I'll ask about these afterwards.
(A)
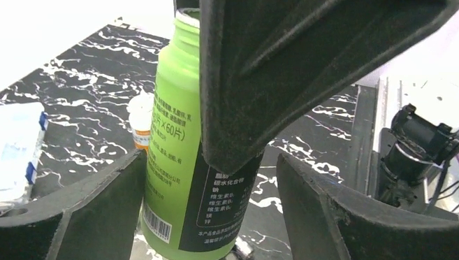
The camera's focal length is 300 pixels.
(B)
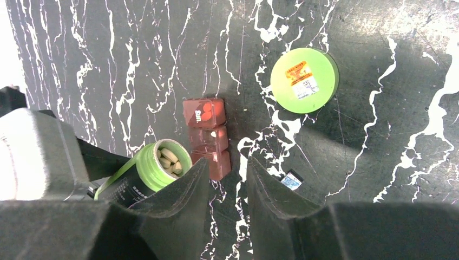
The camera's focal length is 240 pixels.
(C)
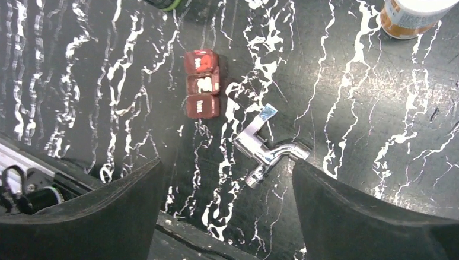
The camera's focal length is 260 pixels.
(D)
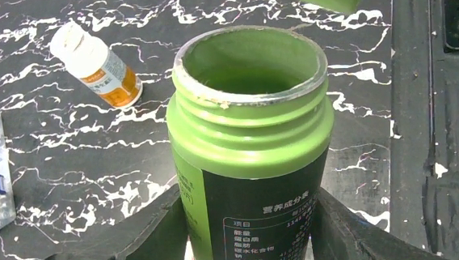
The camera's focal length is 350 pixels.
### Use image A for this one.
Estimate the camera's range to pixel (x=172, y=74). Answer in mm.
About 102 mm

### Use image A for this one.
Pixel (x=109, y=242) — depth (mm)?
About 97 mm

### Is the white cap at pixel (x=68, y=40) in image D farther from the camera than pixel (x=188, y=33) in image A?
Yes

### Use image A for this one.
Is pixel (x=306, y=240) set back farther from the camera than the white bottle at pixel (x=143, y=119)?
No

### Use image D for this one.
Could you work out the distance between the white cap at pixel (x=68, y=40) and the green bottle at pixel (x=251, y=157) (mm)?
About 347 mm

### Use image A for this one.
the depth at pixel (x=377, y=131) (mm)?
About 604 mm

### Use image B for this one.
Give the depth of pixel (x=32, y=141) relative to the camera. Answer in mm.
About 91 mm

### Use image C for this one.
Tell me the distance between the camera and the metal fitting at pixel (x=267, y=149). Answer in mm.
About 305 mm

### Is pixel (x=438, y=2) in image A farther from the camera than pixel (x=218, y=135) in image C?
No

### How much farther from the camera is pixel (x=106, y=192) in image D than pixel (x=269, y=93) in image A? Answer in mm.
319 mm

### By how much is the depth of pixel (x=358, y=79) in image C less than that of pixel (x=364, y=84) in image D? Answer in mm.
79 mm

